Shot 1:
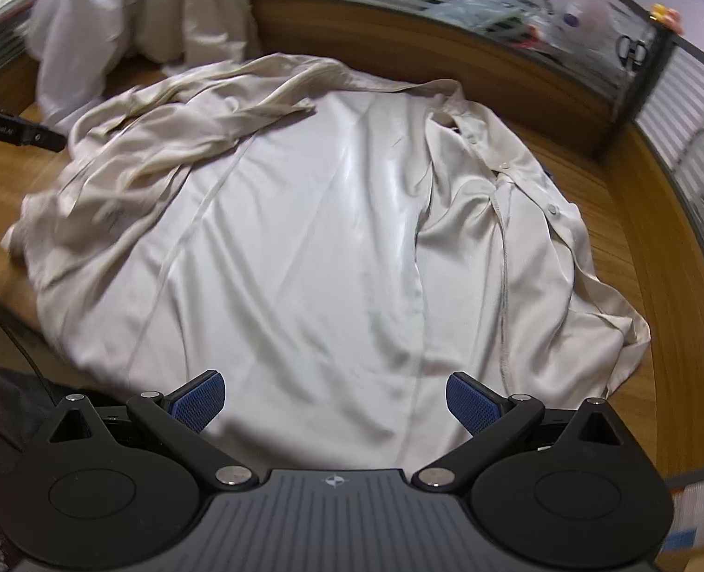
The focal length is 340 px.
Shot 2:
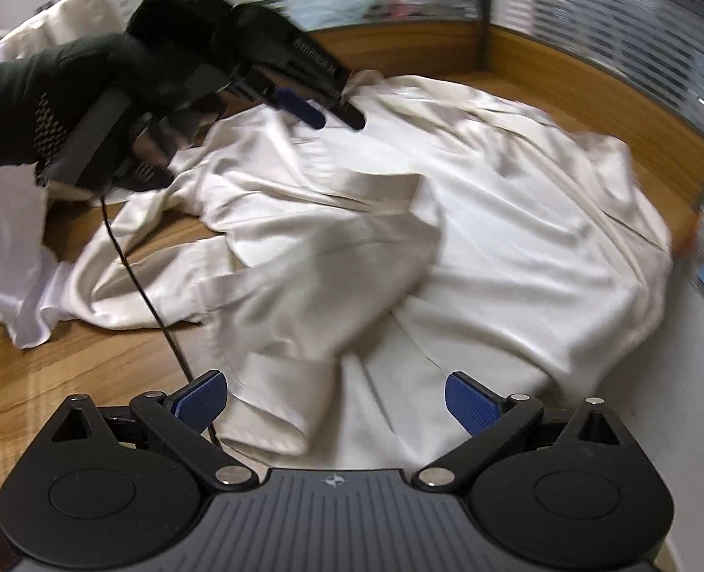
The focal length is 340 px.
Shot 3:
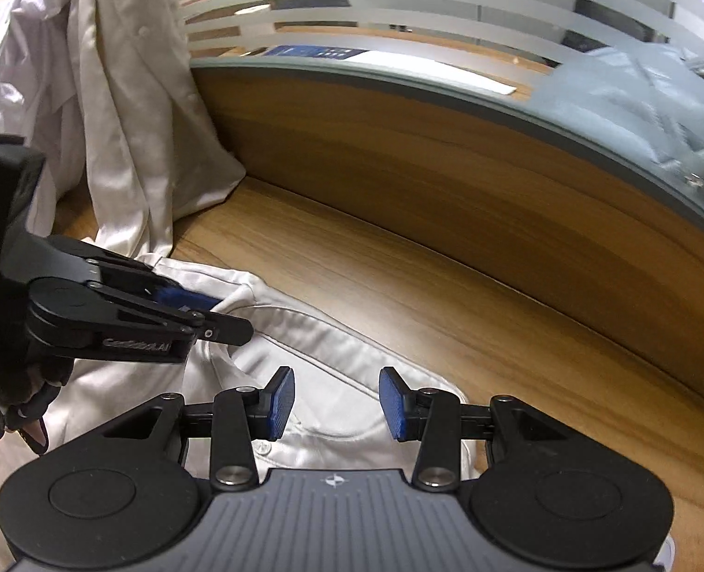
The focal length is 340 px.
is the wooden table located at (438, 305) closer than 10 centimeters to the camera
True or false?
False.
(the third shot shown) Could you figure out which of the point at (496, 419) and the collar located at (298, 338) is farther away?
collar located at (298, 338)
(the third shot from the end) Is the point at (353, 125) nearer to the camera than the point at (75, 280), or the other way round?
point at (75, 280)
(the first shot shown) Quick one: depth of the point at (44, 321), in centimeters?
22.2
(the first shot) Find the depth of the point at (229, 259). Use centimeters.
29.4
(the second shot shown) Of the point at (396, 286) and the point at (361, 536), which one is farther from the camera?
point at (396, 286)
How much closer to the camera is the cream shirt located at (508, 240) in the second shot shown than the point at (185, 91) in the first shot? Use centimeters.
9.4
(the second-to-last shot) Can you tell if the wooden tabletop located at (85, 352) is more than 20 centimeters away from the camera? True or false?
True.
